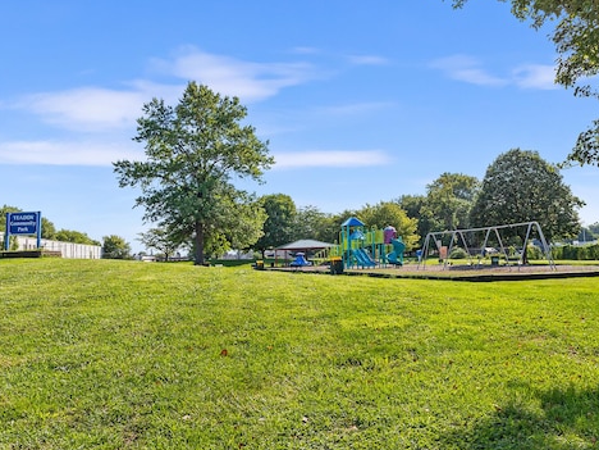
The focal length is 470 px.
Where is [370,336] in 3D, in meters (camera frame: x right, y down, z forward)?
(0.93, 1.45, 6.12)

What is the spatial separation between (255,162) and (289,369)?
24.6 metres

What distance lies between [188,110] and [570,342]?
1024 inches

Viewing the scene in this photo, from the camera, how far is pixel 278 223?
5354 cm

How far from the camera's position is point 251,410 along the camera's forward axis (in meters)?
4.34

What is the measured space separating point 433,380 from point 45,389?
3937 millimetres

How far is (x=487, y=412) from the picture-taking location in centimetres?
396

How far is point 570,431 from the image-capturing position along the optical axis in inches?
141

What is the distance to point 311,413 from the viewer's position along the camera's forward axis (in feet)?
13.8

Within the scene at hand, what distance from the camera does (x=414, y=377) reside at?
4798 millimetres

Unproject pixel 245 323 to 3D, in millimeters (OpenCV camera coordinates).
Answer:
(-766, 1410, 6871)

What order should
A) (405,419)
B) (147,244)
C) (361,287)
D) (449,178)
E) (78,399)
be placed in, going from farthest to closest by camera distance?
(449,178) > (147,244) > (361,287) > (78,399) > (405,419)

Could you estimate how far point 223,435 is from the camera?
396 centimetres

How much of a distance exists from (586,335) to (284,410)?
4072 millimetres

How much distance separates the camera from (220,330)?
6629 millimetres

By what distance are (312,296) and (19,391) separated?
4727 millimetres

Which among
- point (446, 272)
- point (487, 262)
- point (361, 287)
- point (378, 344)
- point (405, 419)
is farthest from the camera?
point (487, 262)

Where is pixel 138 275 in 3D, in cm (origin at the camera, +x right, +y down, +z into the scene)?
(-374, 117, 1144)

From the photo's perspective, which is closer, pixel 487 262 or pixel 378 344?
pixel 378 344

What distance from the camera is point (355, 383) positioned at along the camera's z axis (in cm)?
475

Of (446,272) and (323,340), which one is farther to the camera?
(446,272)

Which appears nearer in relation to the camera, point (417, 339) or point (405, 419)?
point (405, 419)

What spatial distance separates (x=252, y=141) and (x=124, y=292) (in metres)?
20.9
